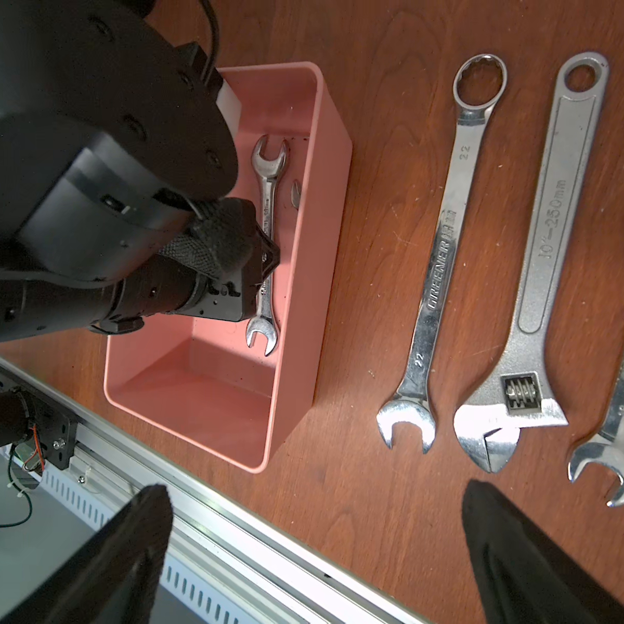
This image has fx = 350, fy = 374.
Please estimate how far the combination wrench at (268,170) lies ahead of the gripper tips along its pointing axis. 24.1cm
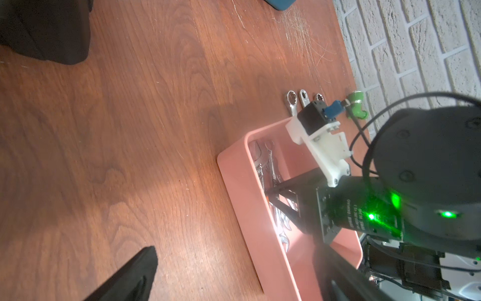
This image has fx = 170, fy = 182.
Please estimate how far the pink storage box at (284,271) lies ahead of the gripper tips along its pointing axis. 4.8cm
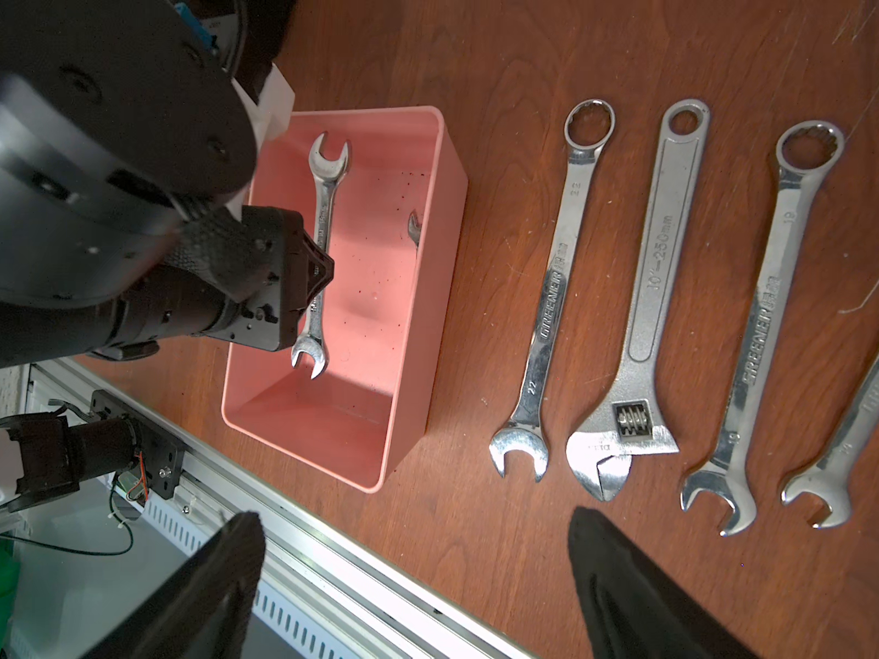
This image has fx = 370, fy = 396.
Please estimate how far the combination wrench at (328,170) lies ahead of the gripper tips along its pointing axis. 21.3cm
